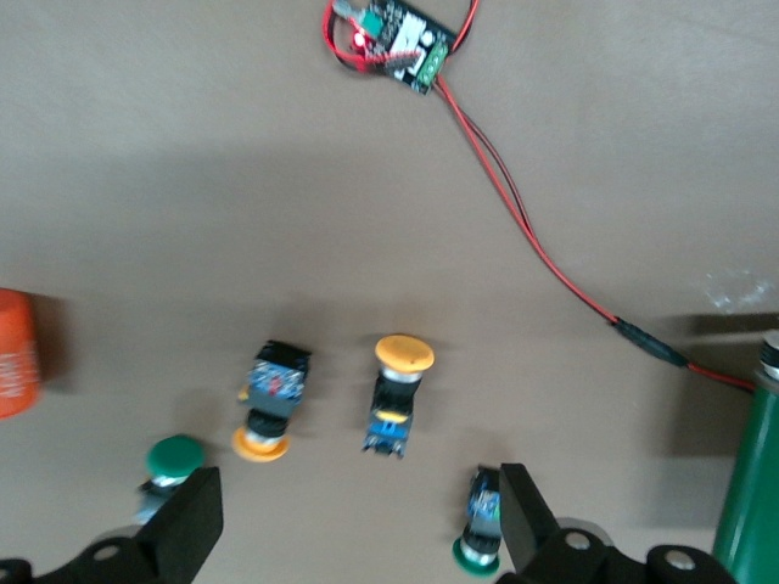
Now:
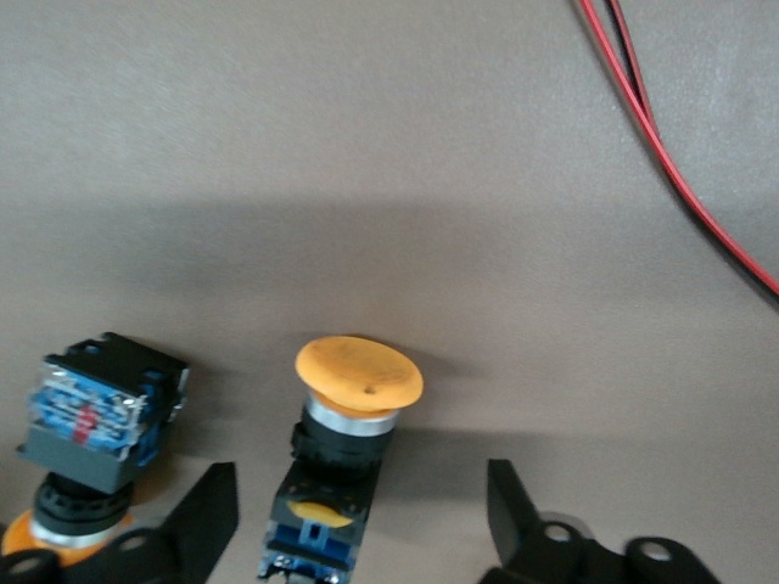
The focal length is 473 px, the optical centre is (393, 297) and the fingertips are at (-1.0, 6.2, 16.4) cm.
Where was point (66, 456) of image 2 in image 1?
[265, 402]
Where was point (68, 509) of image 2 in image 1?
[267, 426]
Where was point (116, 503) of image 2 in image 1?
[285, 423]
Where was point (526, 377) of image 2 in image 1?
[481, 349]
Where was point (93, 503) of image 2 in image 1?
[277, 423]
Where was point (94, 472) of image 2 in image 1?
[279, 408]
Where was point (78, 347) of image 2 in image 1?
[262, 349]
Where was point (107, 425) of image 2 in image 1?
[286, 386]
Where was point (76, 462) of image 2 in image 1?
[270, 404]
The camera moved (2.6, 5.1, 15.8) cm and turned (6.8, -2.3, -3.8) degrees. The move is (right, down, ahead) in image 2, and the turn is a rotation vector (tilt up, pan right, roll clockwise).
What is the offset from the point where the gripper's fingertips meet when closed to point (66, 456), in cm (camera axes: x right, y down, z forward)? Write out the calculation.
Match in image 1: (265, 402)
Lens distortion: small
Corrected for the turn = (265, 402) rotated by (-6.8, 2.3, 3.8) degrees = (273, 453)
Disparity in x = 273 - 66 = 207 px
Pixels from centre = 273 - 393 = -120 px
Depth = (focal length * move right - pixels from centre * move ahead) / disparity = (473 * 2.6 - (-120) * 15.8) / 207 = (1229.8 - (-1896)) / 207 = 3125.8 / 207 = 15.1 cm
Right of the camera ≈ -10.6 cm
Down from the camera ≈ 5.2 cm
From the fingertips = (right, down, depth) - fingertips = (-10.6, 5.2, 15.1) - (-1.0, 6.2, 16.4) = (-9.6, -1.0, -1.3) cm
Between the fingers? no
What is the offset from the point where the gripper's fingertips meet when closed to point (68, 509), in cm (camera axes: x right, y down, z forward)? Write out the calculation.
Match in image 1: (267, 426)
Lens distortion: small
Corrected for the turn = (267, 426) rotated by (-6.8, 2.3, 3.8) degrees = (272, 478)
Disparity in x = 272 - 68 = 204 px
Pixels from centre = 272 - 393 = -121 px
Depth = (focal length * move right - pixels from centre * move ahead) / disparity = (473 * 2.6 - (-121) * 15.8) / 204 = (1229.8 - (-1911.8)) / 204 = 3141.6 / 204 = 15.4 cm
Right of the camera ≈ -10.7 cm
Down from the camera ≈ 7.0 cm
From the fingertips = (right, down, depth) - fingertips = (-10.7, 7.0, 15.4) - (-1.0, 6.2, 16.4) = (-9.7, 0.8, -1.0) cm
Between the fingers? no
